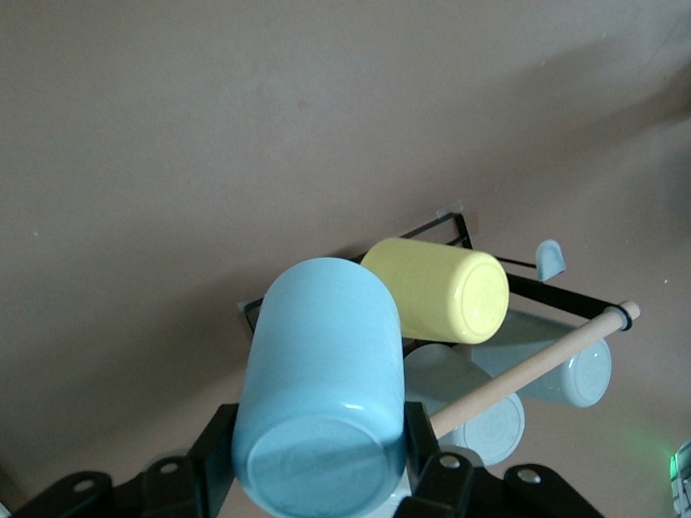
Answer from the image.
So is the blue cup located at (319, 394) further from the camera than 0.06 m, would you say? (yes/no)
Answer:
Yes.
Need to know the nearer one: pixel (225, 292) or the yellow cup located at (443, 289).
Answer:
The yellow cup located at (443, 289).
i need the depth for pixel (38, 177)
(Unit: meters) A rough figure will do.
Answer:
0.30 m.
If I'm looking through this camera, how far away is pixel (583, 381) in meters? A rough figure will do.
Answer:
0.30 m.
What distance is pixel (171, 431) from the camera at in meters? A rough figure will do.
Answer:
0.37 m.
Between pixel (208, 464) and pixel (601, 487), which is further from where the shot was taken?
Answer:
Pixel (601, 487).
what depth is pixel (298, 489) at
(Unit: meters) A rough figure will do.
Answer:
0.13 m.
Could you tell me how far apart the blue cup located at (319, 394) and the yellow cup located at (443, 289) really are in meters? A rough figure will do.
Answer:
0.15 m.
